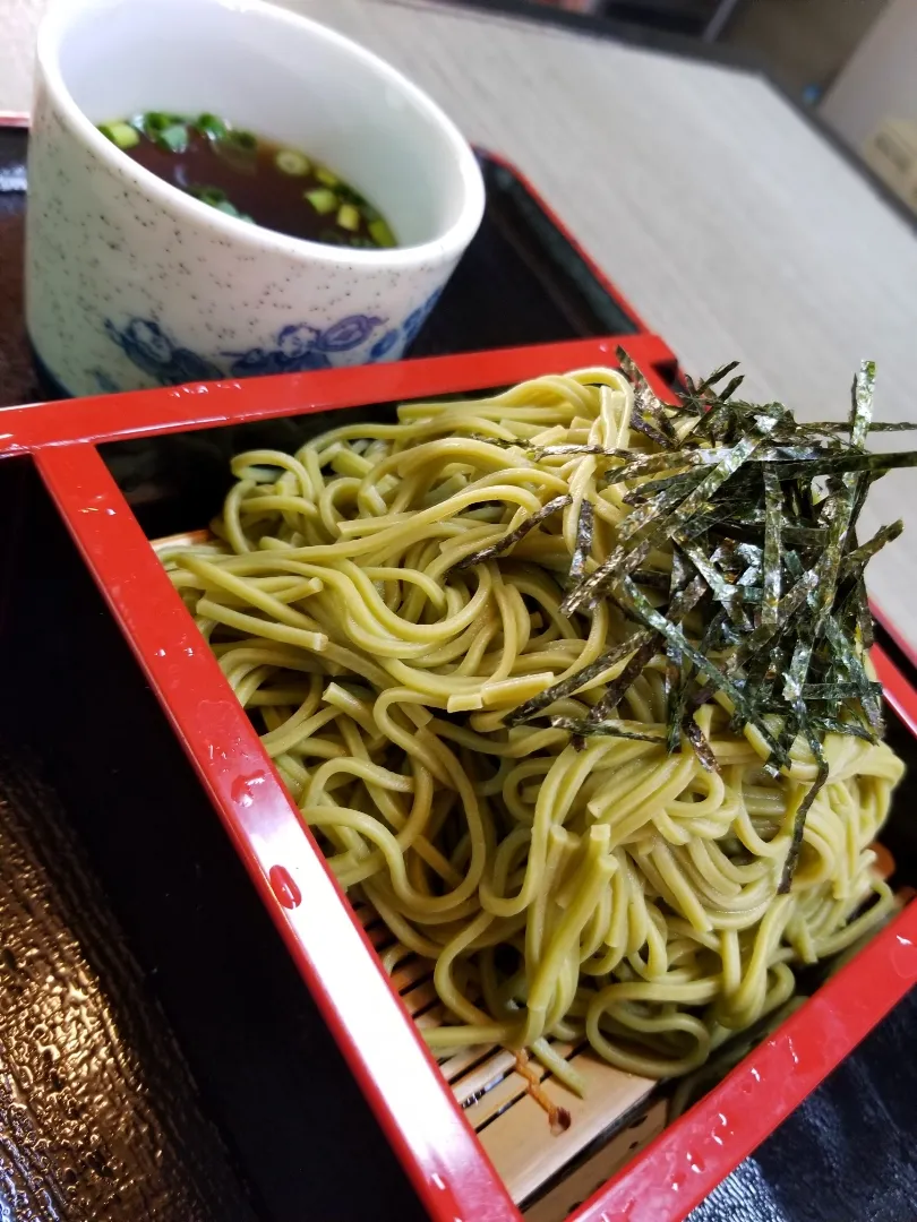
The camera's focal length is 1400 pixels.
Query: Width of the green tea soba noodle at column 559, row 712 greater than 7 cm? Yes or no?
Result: Yes
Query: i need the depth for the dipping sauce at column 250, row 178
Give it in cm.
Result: Roughly 31.0 cm
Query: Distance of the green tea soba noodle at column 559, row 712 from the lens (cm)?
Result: Roughly 25.2 cm
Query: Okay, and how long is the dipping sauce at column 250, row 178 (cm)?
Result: Roughly 6.9 cm
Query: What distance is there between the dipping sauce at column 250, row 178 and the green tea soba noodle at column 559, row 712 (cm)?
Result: Roughly 14.4 cm
